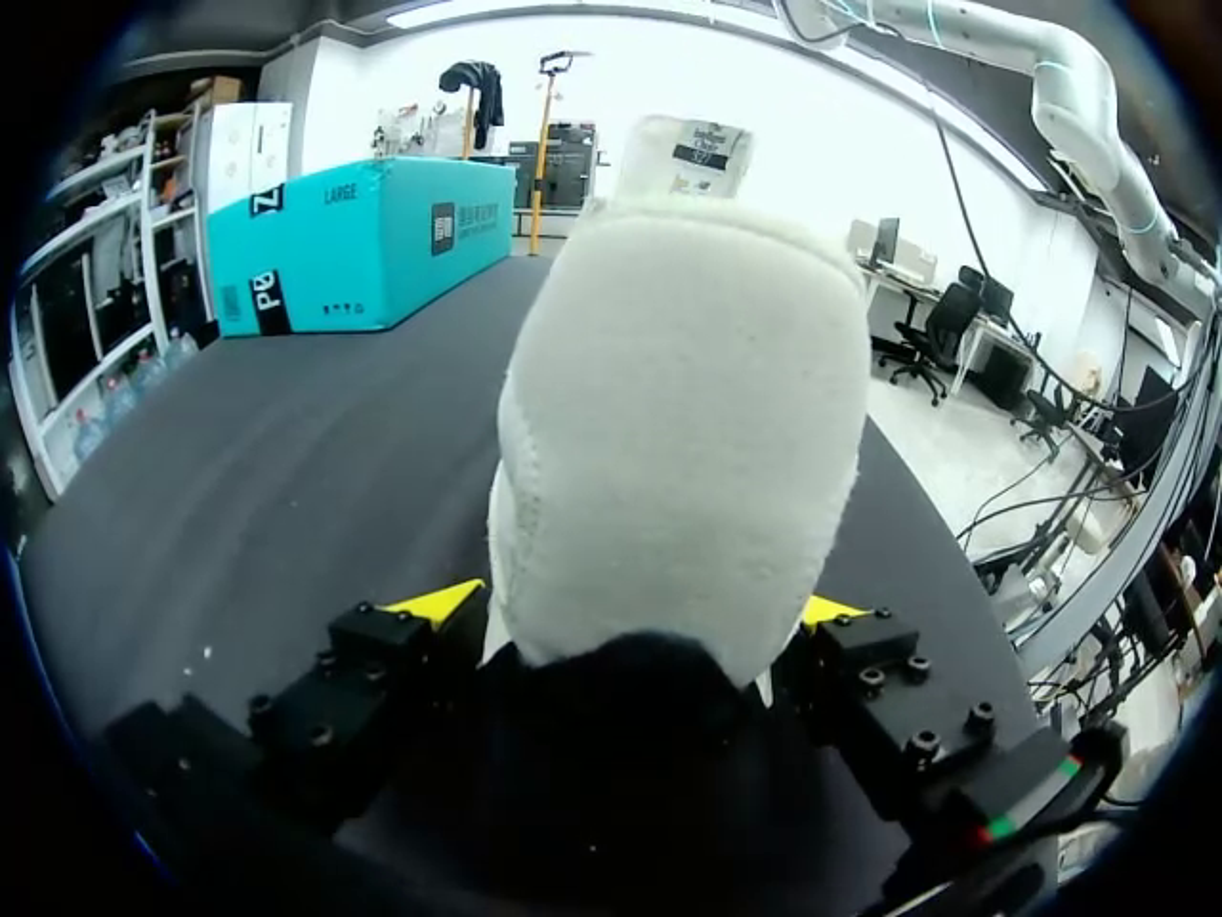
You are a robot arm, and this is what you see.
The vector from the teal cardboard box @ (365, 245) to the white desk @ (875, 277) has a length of 3.113 m.
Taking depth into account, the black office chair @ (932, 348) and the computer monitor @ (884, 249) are 0.824 m apart.
